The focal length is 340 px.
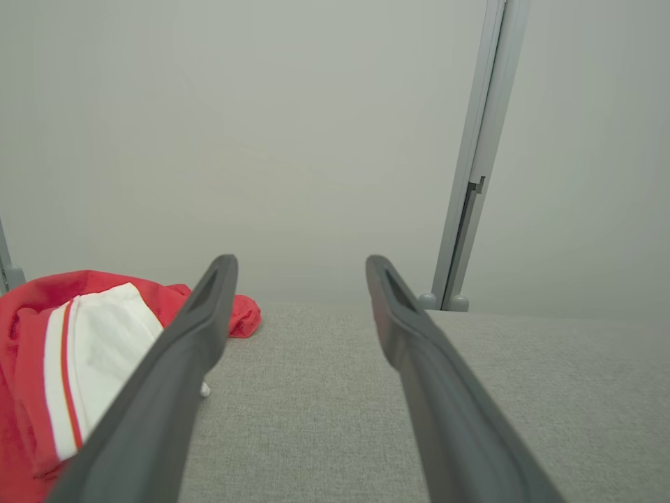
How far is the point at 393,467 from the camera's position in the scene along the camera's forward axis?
0.812 feet

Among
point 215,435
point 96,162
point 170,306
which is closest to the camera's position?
point 215,435

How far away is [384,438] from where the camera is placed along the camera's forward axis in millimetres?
269

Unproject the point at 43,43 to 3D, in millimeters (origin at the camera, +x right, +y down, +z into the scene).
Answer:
(-542, -388, 571)

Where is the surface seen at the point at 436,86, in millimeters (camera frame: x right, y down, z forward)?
(182, -295, 615)

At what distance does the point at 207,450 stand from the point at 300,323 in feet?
0.620

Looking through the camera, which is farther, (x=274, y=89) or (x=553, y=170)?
(x=553, y=170)

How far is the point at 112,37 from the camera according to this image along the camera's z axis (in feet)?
1.877

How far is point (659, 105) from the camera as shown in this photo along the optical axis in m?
0.626

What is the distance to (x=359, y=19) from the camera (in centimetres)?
57.4

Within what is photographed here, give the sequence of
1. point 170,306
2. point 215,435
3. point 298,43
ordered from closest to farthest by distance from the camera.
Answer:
point 215,435 → point 170,306 → point 298,43

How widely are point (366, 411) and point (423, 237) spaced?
1.597 feet

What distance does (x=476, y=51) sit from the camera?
0.594 meters

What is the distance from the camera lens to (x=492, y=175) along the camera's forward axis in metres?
0.677

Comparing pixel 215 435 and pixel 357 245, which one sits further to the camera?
pixel 357 245

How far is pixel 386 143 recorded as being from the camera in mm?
650

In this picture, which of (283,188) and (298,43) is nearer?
(298,43)

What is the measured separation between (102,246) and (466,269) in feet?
2.626

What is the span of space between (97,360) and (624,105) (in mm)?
869

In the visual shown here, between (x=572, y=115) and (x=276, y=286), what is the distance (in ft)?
2.180

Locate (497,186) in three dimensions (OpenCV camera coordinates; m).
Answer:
(0.316, -0.128, 0.684)

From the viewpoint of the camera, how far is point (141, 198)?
2.244ft

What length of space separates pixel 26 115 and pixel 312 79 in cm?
57.5
